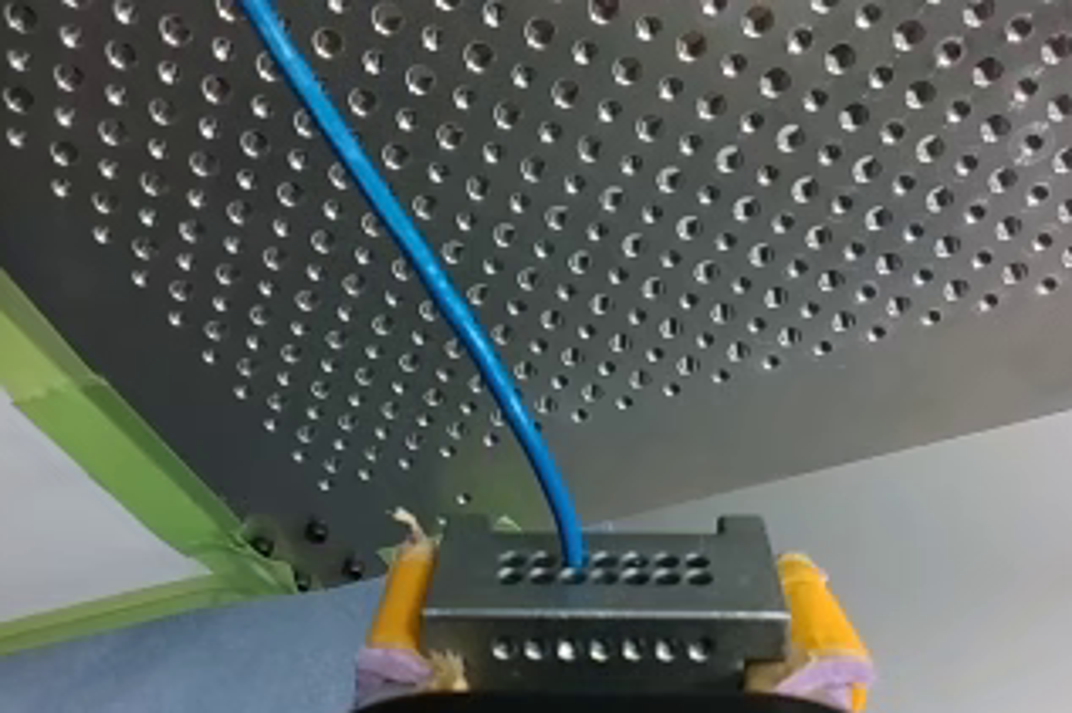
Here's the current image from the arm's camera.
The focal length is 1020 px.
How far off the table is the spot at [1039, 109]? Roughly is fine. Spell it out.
zero millimetres
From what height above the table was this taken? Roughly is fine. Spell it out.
two hundred ninety-three millimetres
